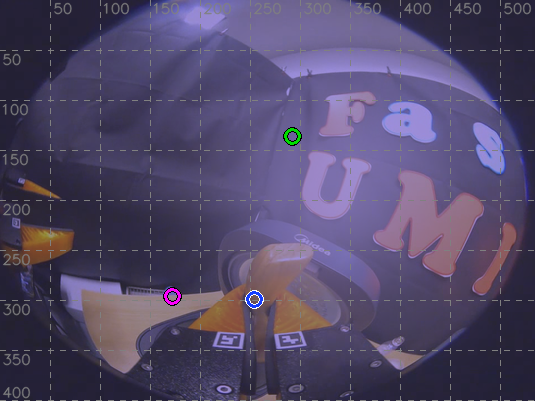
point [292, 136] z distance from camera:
39.7 inches
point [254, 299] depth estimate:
3.8 inches
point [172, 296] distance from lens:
17.8 inches
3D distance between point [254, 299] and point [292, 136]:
41.5 inches
